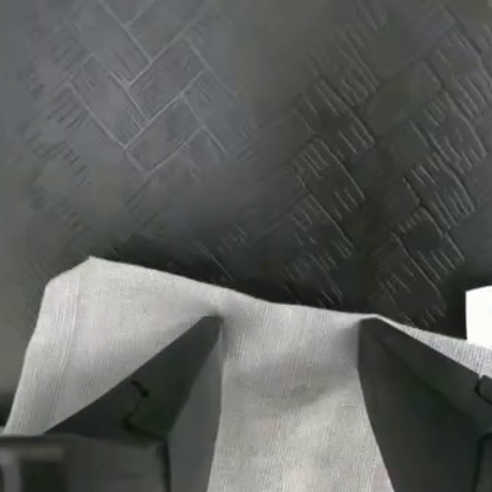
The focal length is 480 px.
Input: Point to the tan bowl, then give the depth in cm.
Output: No tan bowl in view, so I can't say.
Input: Locate a grey napkin and estimate the distance from the camera (cm).
Output: (274,396), 11 cm
